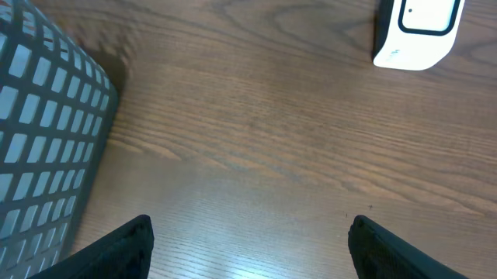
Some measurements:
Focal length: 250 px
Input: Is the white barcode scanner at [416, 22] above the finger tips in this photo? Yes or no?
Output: yes
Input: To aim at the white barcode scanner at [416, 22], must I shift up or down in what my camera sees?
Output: up
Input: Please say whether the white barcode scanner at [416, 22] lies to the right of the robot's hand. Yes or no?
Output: yes
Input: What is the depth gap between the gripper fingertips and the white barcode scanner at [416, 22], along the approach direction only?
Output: about 294mm
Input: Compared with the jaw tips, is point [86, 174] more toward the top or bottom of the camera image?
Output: top
